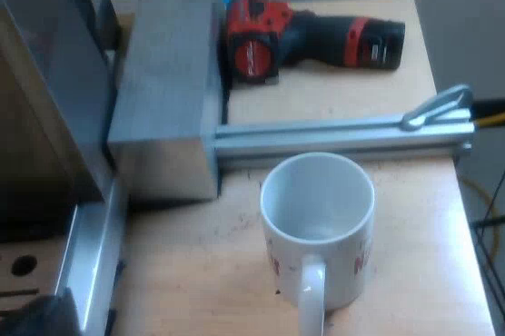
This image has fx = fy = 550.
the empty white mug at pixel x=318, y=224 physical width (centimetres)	7
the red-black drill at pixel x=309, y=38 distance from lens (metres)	0.60
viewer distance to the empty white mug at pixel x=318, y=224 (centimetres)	45
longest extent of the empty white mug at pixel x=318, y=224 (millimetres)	125
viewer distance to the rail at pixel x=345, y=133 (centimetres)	51
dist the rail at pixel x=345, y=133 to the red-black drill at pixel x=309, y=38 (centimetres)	15
